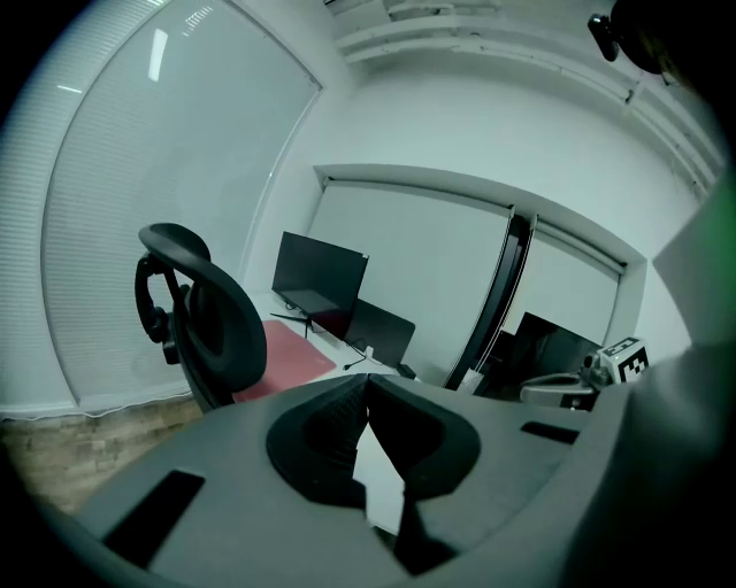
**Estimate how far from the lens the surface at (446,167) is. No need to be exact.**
~725mm

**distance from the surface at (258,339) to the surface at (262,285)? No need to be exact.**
~1194mm

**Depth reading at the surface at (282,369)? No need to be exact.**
~529mm

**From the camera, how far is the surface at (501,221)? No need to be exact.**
~737mm

